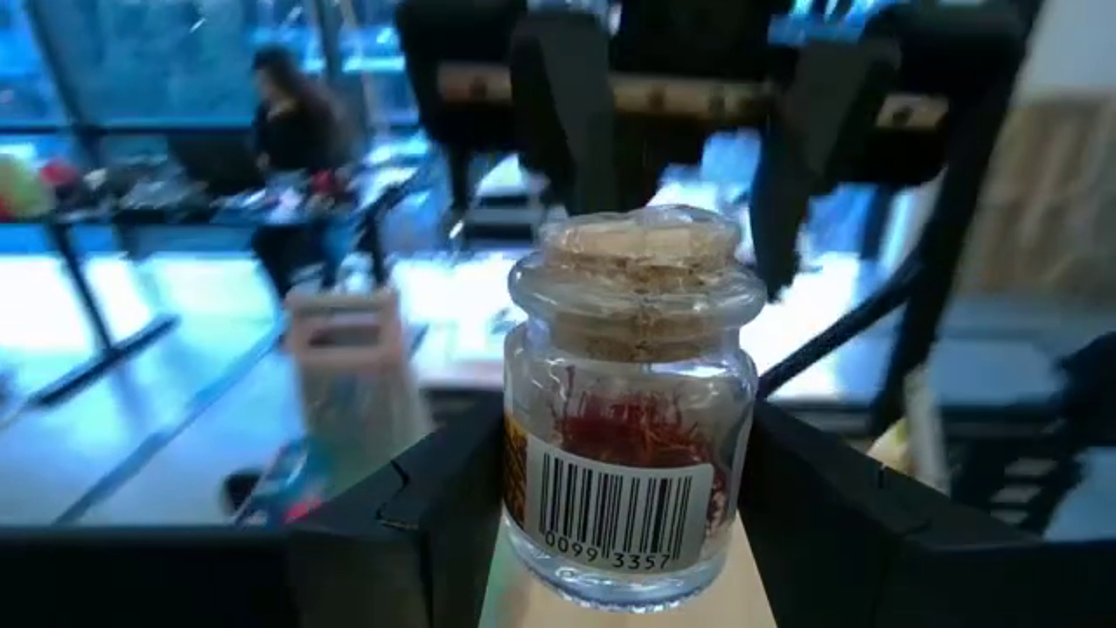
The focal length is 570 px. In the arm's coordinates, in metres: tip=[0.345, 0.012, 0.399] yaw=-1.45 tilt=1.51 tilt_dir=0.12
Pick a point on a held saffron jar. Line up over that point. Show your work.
Held saffron jar: pixel (632, 405)
Where the gripper would land: (615, 418)
Error right in the picture ~ -0.001 m
Error up in the picture ~ -0.027 m (as if seen from straight overhead; perspective puts the point's pixel above the landing spot)
Picture right, in the arm's axes = (cos(yaw), sin(yaw)) = (cos(-1.45), sin(-1.45)) = (0.121, -0.993)
Picture up, in the arm's axes = (-sin(yaw), cos(yaw)) = (0.993, 0.121)
Move = error right * picture right + error up * picture up = -0.001 * (0.121, -0.993) + (-0.027) * (0.993, 0.121) = (-0.027, -0.002) m
Target = tip + move = (0.345, 0.012) + (-0.027, -0.002) = (0.318, 0.010) m
Length of the move = sqrt((-0.027)**2 + (-0.002)**2) = 0.027 m
Lined up before moving (within 0.02 m)? 0.027 >= 0.02, so no
